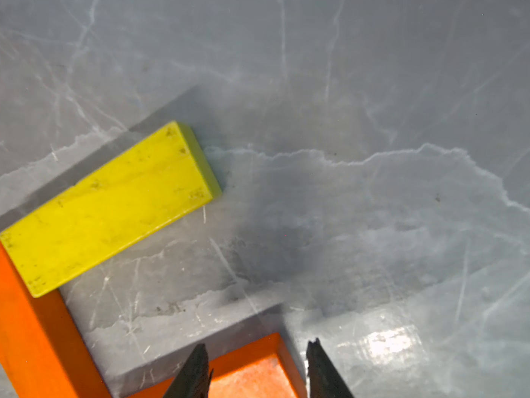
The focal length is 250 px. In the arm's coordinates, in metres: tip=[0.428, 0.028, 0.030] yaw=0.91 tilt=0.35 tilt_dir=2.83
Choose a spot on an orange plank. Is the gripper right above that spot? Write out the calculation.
Orange plank: pixel (31, 332)
Going straight down, the gripper lands at: (262, 347)
Offset right in the image: about -0.102 m
Offset up in the image: about -0.001 m
Image right, in the arm's axes = (cos(yaw), sin(yaw)) = (cos(0.91), sin(0.91)) = (0.614, 0.790)
Image up, in the arm's axes = (-sin(yaw), cos(yaw)) = (-0.790, 0.614)
Move = offset right * image right + offset up * image up = -0.102 * (0.614, 0.790) + (-0.001) * (-0.790, 0.614) = (-0.062, -0.081) m
Target = tip + move = (0.428, 0.028) + (-0.062, -0.081) = (0.366, -0.053) m
Distance to move = sqrt((-0.062)^2 + (-0.081)^2) = 0.102 m
Lined up (within 0.02 m)? 0.102 >= 0.02, so no
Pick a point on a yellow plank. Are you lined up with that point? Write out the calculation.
Yellow plank: pixel (157, 183)
Going straight down, the gripper lands at: (262, 347)
Offset right in the image: about -0.039 m
Offset up in the image: about 0.061 m
Image right, in the arm's axes = (cos(yaw), sin(yaw)) = (cos(0.91), sin(0.91)) = (0.614, 0.790)
Image up, in the arm's axes = (-sin(yaw), cos(yaw)) = (-0.790, 0.614)
Move = offset right * image right + offset up * image up = -0.039 * (0.614, 0.790) + 0.061 * (-0.790, 0.614) = (-0.072, 0.007) m
Target = tip + move = (0.428, 0.028) + (-0.072, 0.007) = (0.356, 0.035) m
Distance to move = sqrt((-0.072)^2 + 0.007^2) = 0.072 m
Lined up (within 0.02 m)? 0.072 >= 0.02, so no
